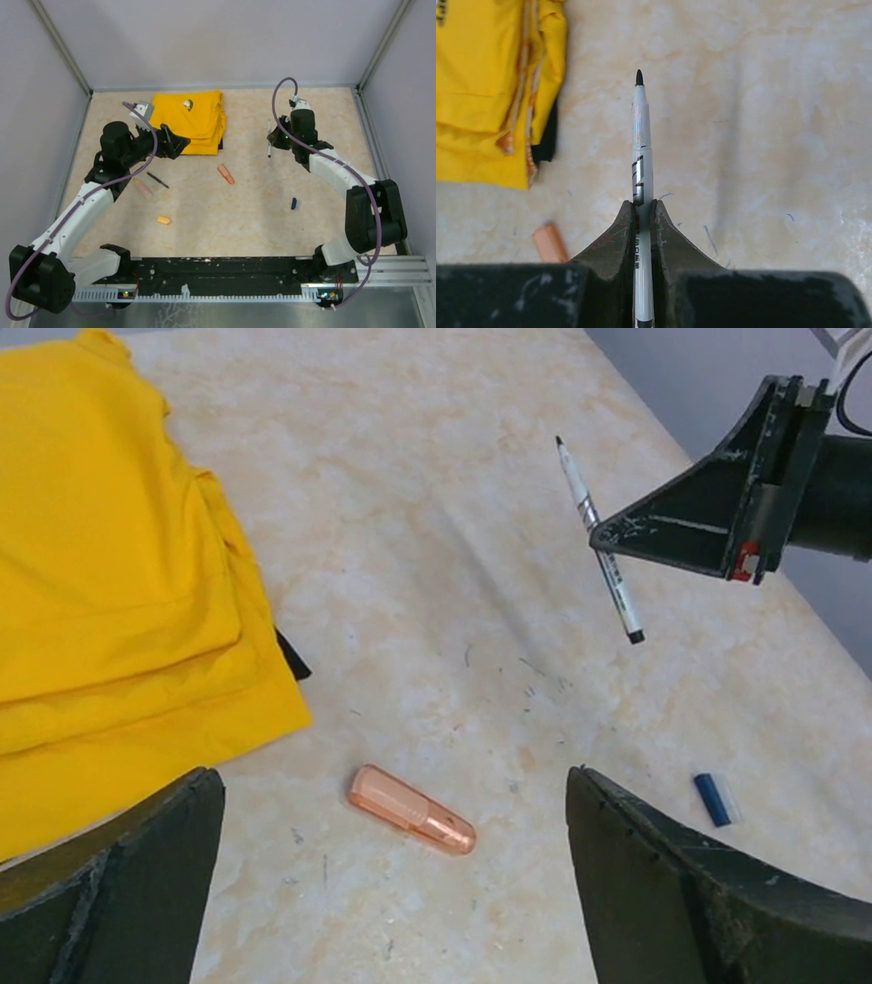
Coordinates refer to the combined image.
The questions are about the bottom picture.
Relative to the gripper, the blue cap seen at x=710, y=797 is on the right.
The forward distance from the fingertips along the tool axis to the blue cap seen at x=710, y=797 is 18.9 centimetres.
